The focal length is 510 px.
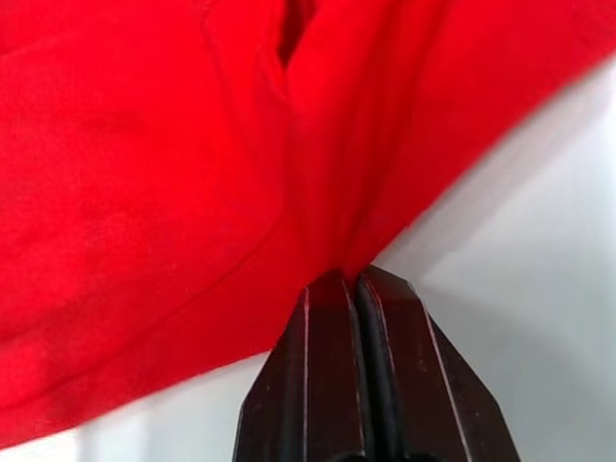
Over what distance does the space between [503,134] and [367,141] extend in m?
0.02

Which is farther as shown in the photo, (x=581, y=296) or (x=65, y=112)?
(x=65, y=112)

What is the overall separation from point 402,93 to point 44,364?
0.10 m

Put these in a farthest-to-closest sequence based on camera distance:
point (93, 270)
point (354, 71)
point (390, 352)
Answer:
point (93, 270) → point (354, 71) → point (390, 352)

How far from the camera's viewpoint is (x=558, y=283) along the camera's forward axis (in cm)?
8.6

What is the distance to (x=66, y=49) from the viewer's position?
12.7 cm

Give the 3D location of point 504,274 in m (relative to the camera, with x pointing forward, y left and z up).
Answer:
(0.090, -0.035, -0.008)

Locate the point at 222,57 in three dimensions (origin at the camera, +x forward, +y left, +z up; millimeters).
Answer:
(108, 18, 37)

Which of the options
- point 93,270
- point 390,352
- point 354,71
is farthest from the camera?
point 93,270

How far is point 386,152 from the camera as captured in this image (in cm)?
9.0

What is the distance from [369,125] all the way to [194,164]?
4.4 cm

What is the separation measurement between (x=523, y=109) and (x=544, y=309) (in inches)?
1.35

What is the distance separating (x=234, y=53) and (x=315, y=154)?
0.103 feet

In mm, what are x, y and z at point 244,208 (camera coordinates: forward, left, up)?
(107, 13, 5)

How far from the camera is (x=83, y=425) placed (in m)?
0.12

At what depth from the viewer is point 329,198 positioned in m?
0.09

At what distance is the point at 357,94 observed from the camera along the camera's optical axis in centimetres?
8.9

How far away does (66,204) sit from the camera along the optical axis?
0.12 m

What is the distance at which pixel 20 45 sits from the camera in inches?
5.22

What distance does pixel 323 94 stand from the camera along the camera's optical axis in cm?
8.9

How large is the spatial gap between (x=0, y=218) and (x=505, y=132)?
11.8 centimetres

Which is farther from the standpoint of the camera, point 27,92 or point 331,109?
point 27,92
